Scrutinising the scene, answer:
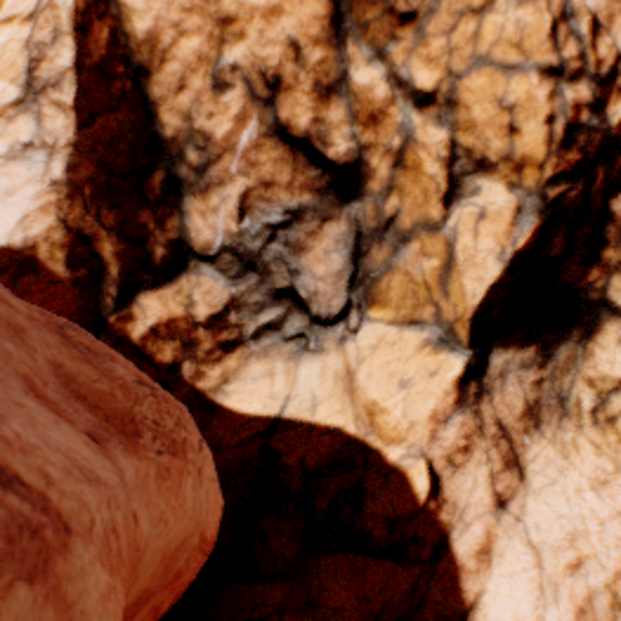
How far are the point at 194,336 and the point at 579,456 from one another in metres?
9.09

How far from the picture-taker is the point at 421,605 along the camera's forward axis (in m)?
13.3

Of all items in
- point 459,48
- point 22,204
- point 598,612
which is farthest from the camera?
point 22,204

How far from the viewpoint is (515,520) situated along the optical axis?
14786 millimetres

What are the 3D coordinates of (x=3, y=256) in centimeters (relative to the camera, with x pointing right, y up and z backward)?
(-594, 96, -1522)

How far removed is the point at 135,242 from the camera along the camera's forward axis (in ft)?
58.8

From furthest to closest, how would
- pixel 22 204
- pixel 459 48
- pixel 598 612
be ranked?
pixel 22 204 > pixel 459 48 > pixel 598 612

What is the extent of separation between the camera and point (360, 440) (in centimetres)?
1573

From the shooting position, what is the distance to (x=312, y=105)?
55.6ft

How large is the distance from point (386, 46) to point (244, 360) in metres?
7.70

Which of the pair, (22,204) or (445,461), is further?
(22,204)

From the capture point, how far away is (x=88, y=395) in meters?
7.18

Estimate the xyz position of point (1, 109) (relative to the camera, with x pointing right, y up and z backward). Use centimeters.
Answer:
(-653, 415, -1694)

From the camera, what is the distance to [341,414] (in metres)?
16.4

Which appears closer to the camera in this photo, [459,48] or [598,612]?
[598,612]

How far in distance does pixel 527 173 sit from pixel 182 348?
841cm

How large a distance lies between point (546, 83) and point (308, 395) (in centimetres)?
808

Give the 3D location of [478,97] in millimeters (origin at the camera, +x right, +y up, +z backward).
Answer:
(3358, 4100, -15276)

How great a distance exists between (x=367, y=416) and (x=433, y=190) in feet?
16.3

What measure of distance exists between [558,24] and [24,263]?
11206 millimetres

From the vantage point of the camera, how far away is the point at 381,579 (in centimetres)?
1344

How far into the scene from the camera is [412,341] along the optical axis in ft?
53.7
